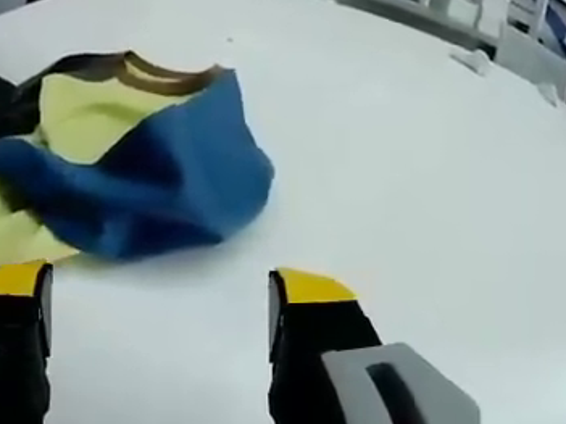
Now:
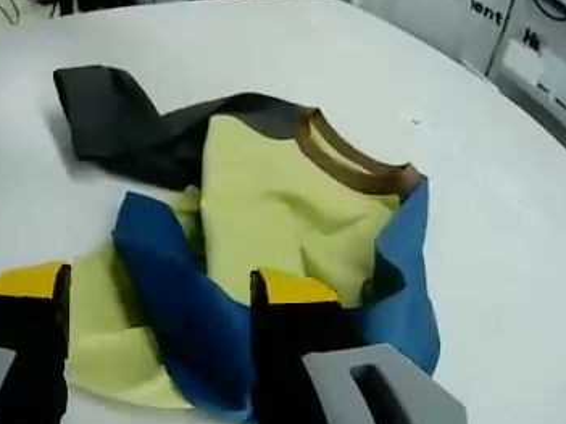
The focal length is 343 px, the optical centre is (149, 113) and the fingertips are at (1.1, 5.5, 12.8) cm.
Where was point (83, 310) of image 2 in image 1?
out of view
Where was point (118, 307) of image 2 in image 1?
[4, 204]
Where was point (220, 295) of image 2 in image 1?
[66, 167]
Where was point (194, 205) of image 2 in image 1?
[43, 137]
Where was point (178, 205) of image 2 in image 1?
[32, 139]
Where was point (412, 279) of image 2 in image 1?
[229, 135]
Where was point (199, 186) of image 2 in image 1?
[41, 124]
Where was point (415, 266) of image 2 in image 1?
[236, 130]
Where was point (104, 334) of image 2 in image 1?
out of view
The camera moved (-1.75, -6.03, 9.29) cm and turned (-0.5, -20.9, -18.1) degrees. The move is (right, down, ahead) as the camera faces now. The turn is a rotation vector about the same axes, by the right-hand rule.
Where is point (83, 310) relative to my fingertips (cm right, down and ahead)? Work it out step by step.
Match in image 1: out of view, so can't triangulate
Depth by eye ≈ 15.9 cm
Right of the camera ≈ -3.5 cm
Down from the camera ≈ 10.6 cm
From the fingertips = (right, down, depth) - fingertips = (-3.5, 10.6, 15.9) - (1.1, 5.5, 12.8) = (-4.6, 5.1, 3.1) cm
Is that point where the fingertips would close? no
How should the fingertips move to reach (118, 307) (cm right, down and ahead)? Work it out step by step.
Match in image 1: (4, 204)
Lens distortion: too large to triangulate
Depth by eye ≈ 16.3 cm
Right of the camera ≈ -1.7 cm
Down from the camera ≈ 10.5 cm
From the fingertips = (right, down, depth) - fingertips = (-1.7, 10.5, 16.3) - (1.1, 5.5, 12.8) = (-2.8, 5.0, 3.5) cm
Is that point where the fingertips would close? no
